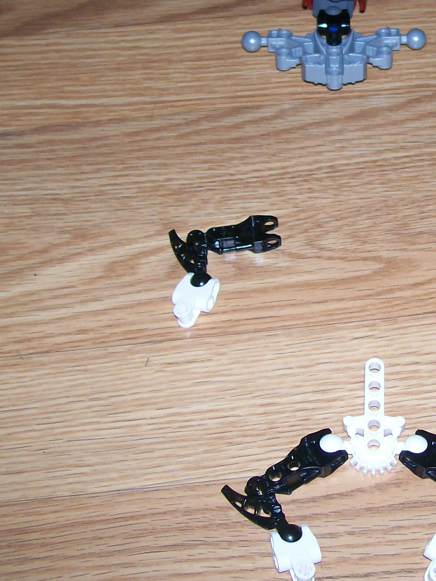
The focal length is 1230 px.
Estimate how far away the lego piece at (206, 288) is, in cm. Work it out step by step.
Opposite edges: (169, 240), (281, 240)
True size ≈ 4.8 cm
Size in the image = 281 − 169 = 112 px
Distance = focal length × true size / size in the image = 1230 × 4.8 / 112 = 52.7 cm
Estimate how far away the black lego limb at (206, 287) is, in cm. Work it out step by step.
Opposite edges: (275, 217), (180, 325)
True size ≈ 6.2 cm
Size in the image = √((275 − 180)² + (325 − 217)²) = 144 px
Distance = focal length × true size / size in the image = 1230 × 6.2 / 144 = 53.0 cm
